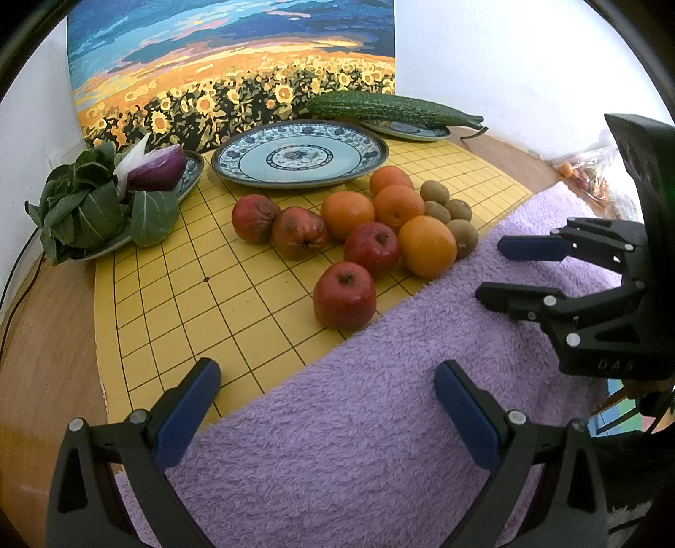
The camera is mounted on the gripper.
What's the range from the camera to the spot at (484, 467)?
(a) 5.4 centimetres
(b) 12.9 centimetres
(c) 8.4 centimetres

a

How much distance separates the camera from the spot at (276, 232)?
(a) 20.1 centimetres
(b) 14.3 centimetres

b

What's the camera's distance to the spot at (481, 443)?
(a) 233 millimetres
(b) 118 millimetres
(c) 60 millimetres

c

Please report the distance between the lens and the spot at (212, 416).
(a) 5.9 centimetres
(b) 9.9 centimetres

b

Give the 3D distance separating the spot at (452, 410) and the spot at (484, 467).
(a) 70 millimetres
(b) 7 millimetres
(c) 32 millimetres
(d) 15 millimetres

c

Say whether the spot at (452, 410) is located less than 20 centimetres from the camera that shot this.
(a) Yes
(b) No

a

